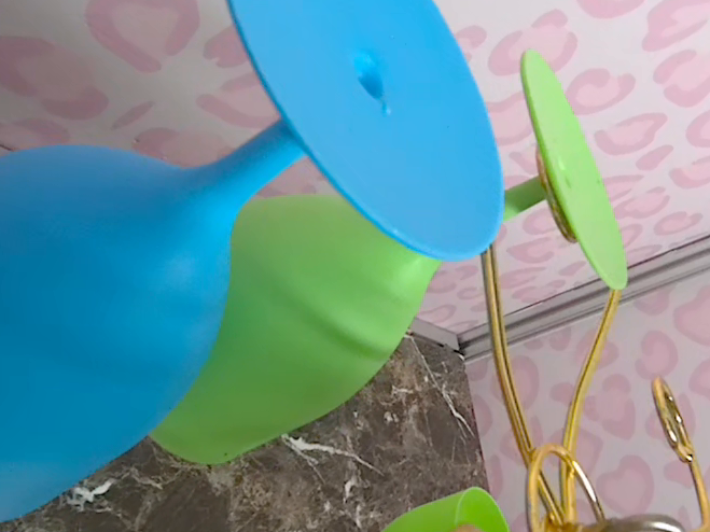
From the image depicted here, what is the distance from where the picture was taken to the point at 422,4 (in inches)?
6.67

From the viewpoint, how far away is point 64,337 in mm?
172

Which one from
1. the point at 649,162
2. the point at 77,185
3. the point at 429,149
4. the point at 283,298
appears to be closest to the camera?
the point at 429,149

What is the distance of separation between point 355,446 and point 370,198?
0.571 m

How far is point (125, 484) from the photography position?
0.471m

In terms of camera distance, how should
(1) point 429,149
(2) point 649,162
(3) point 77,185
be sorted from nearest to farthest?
(1) point 429,149 < (3) point 77,185 < (2) point 649,162

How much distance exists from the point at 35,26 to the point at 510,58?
11.27 inches

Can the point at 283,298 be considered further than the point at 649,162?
No

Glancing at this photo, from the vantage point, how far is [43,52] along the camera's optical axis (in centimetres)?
45.2

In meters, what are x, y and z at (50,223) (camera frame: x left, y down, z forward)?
(0.064, -0.008, 0.173)

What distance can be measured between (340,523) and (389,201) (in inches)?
20.98

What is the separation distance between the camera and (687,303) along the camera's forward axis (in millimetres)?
844

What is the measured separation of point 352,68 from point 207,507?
42.9 cm

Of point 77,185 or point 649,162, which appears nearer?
point 77,185

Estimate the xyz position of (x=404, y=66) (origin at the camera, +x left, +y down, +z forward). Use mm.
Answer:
(-12, -39, 155)

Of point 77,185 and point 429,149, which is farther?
point 77,185

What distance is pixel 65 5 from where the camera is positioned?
0.425 meters

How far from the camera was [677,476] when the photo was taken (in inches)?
31.81

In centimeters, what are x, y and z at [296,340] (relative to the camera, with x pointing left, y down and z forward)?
(1.7, 2.4, 24.9)

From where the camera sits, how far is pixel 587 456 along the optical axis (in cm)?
87.8

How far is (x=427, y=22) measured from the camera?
0.168 meters

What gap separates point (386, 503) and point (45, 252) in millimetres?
562

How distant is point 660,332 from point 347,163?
32.71 inches
